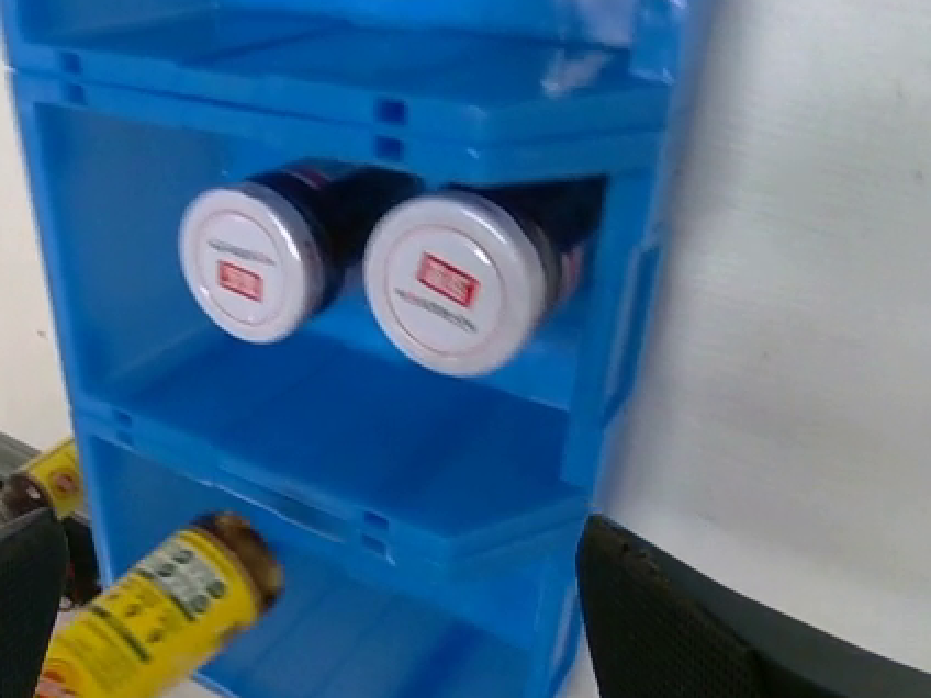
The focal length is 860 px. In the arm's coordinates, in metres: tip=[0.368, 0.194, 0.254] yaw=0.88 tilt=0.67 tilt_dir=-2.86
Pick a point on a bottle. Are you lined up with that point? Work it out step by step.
Bottle: pixel (271, 242)
Going straight down, the gripper lands at: (655, 240)
Offset right in the image ≈ -0.122 m
Offset up in the image ≈ -0.009 m
Image right, in the arm's axes = (cos(yaw), sin(yaw)) = (cos(0.88), sin(0.88)) = (0.637, 0.771)
Image up, in the arm's axes = (-sin(yaw), cos(yaw)) = (-0.771, 0.637)
Move = offset right × image right + offset up × image up = -0.122 × (0.637, 0.771) + (-0.009) × (-0.771, 0.637) = (-0.071, -0.100) m
Target = tip + move = (0.368, 0.194) + (-0.071, -0.100) = (0.297, 0.094) m
Length of the move = √((-0.071)² + (-0.100)²) = 0.123 m
Lined up (within 0.02 m)? 0.123 ≥ 0.02, so no
